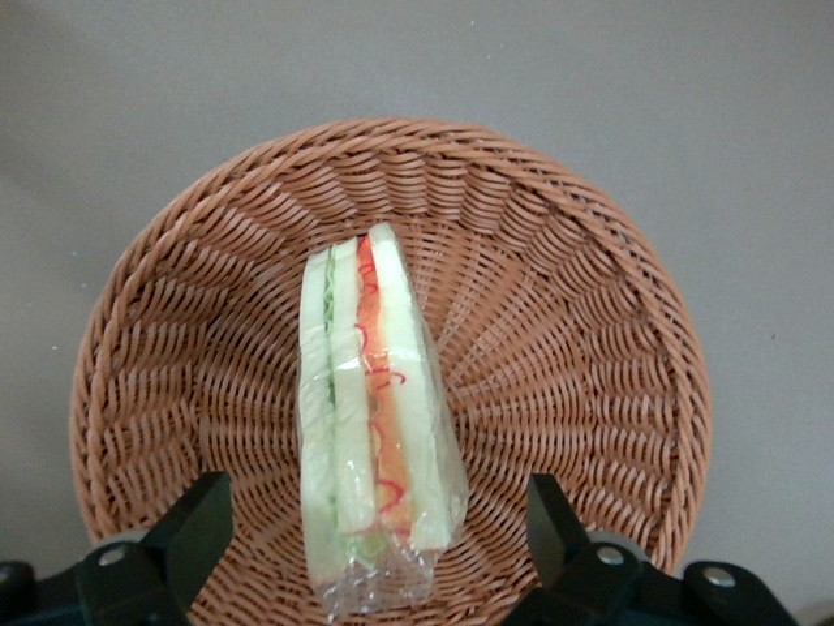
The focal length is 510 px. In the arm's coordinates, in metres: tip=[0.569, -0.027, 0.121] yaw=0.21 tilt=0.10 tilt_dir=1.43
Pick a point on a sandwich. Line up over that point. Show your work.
Sandwich: pixel (372, 431)
Where the gripper would land: (383, 481)
Gap right in the picture ≈ -0.004 m
Gap up in the picture ≈ 0.013 m
Picture right, in the arm's axes = (cos(yaw), sin(yaw)) = (cos(0.21), sin(0.21)) = (0.978, 0.208)
Picture up, in the arm's axes = (-sin(yaw), cos(yaw)) = (-0.208, 0.978)
Move = gap right * picture right + gap up * picture up = -0.004 * (0.978, 0.208) + 0.013 * (-0.208, 0.978) = (-0.007, 0.012) m
Target = tip + move = (0.569, -0.027) + (-0.007, 0.012) = (0.562, -0.015) m
Length of the move = sqrt((-0.007)^2 + 0.012^2) = 0.014 m
Lined up before moving (within 0.02 m)? 0.014 < 0.02, so yes
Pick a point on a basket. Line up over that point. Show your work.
Basket: pixel (572, 327)
Where the gripper would land: (383, 481)
Gap right in the picture ≈ 0.099 m
Gap up in the picture ≈ 0.038 m
Picture right, in the arm's axes = (cos(yaw), sin(yaw)) = (cos(0.21), sin(0.21)) = (0.978, 0.208)
Picture up, in the arm's axes = (-sin(yaw), cos(yaw)) = (-0.208, 0.978)
Move = gap right * picture right + gap up * picture up = 0.099 * (0.978, 0.208) + 0.038 * (-0.208, 0.978) = (0.089, 0.058) m
Target = tip + move = (0.569, -0.027) + (0.089, 0.058) = (0.658, 0.031) m
Length of the move = sqrt(0.089^2 + 0.058^2) = 0.106 m
Lined up before moving (within 0.02 m)? 0.106 >= 0.02, so no
